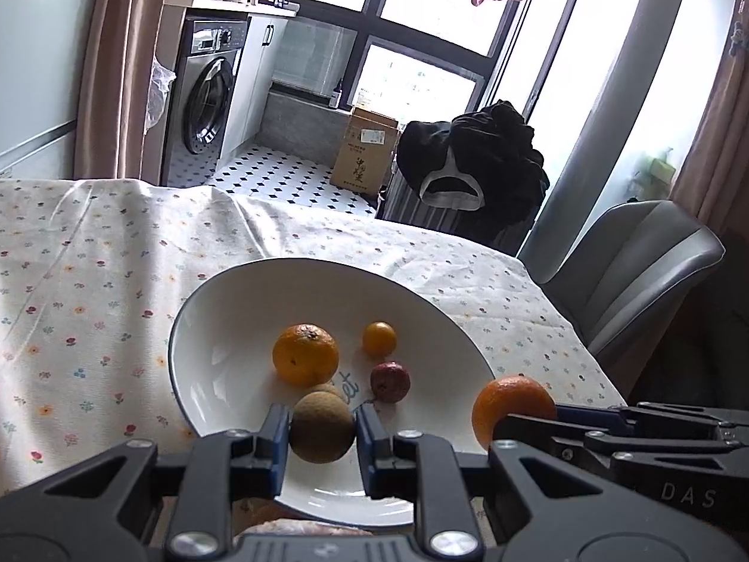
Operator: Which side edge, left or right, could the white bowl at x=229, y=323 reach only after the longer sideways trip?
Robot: Right
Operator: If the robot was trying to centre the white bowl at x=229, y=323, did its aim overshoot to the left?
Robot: No
